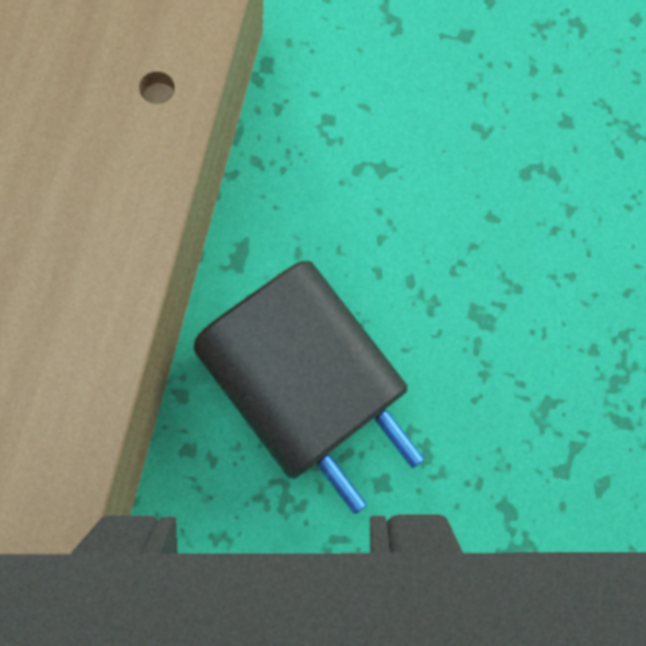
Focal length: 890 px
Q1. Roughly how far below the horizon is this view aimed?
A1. 77 deg.

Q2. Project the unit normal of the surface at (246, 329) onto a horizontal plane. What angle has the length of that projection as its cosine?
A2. 90 deg.

